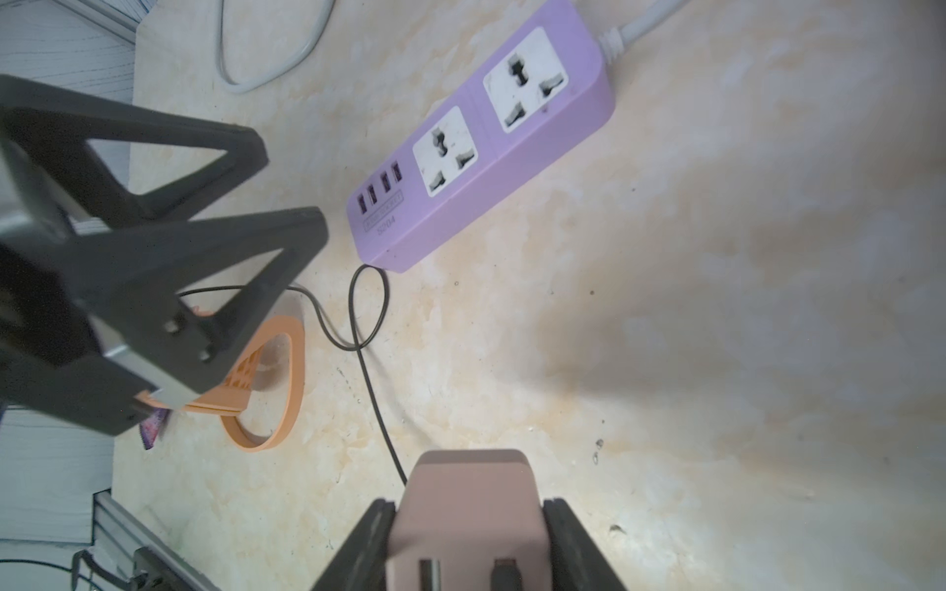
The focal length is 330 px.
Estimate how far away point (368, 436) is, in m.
0.235
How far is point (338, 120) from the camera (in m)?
0.264
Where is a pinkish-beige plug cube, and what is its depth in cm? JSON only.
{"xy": [468, 490], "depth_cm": 8.9}
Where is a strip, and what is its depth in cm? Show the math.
Position in the image: (475, 142)
Edge pixels: (468, 78), (552, 163)
Apparent size = sqrt((552 - 468)^2 + (163 - 78)^2) = 120 px
True size ≈ 5.6 cm
Depth = focal length * true size / apparent size = 330 * 5.6 / 120 = 15.4 cm
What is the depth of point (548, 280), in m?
0.172
